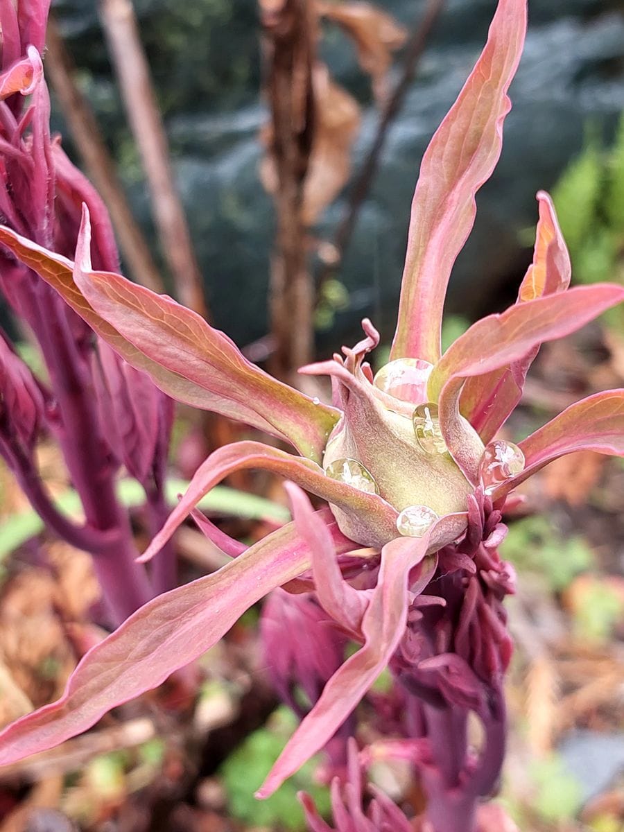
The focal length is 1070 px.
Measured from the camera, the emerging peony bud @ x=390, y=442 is 13 centimeters away.
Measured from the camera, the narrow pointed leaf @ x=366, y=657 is 11 centimeters away.
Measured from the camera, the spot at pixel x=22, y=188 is 14 centimeters away.
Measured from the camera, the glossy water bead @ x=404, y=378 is 13 centimeters away.
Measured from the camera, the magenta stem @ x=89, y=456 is 18 centimeters away.
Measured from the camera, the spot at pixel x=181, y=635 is 12 centimeters away.
